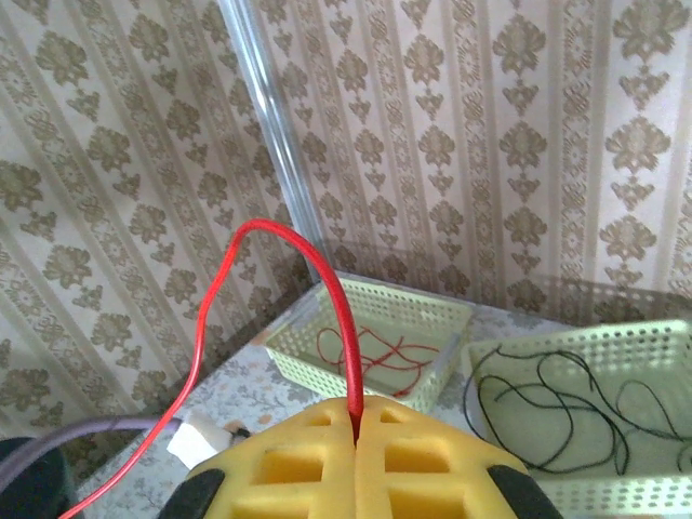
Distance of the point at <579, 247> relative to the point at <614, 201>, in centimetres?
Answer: 9.0cm
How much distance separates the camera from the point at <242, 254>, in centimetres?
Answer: 89.7cm
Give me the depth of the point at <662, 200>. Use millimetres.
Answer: 537mm
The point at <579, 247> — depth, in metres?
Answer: 0.640m
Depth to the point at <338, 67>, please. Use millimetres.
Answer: 736mm
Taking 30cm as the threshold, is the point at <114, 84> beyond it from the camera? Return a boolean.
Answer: true
